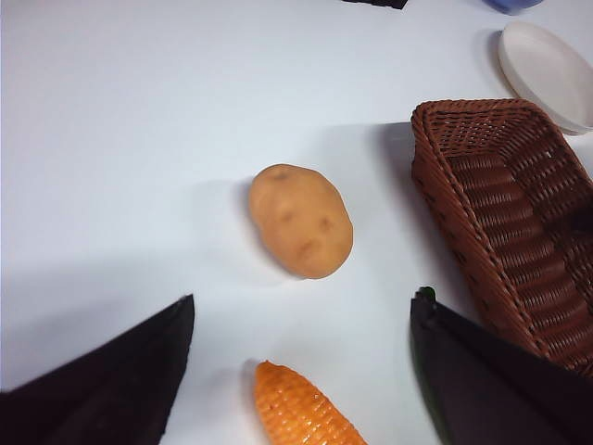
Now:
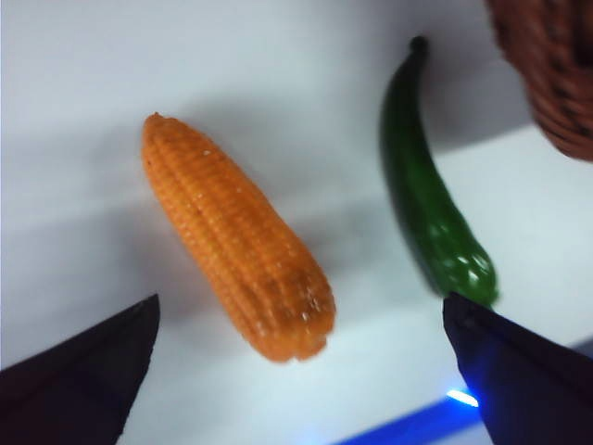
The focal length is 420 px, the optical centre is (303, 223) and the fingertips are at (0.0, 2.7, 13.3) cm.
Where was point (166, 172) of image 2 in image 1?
[290, 416]
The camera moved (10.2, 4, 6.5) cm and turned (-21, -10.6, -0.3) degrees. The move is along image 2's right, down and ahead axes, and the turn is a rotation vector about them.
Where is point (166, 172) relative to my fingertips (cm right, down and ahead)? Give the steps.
Same point in image 1: (290, 416)
Lens distortion: small
Without the rotation = (290, 416) rotated by (21, 10.6, 0.3) degrees = (366, 251)
Parallax in x = 366 - 166 = 200 px
Pixels from centre = 366 - 303 = 63 px
Depth = (focal length · move right - pixels from centre · move ahead) / parallax = (420 · 10.2 - 63 · 6.5) / 200 = (4284 - 409.5) / 200 = 3874.5 / 200 = 19.4 cm
Right of the camera = (x - centre x) · depth / focal length = (166 - 303) · 19.4 / 420 = -6.3 cm
Down from the camera = (y - centre y) · depth / focal length = (172 - 223) · 19.4 / 420 = -2.4 cm
Offset = (right, down, depth) - fingertips = (-6.3, -2.4, 19.4) - (0.0, 2.7, 13.3) = (-6.3, -5.1, 6.1) cm
Would closing now pinch that exact spot? no
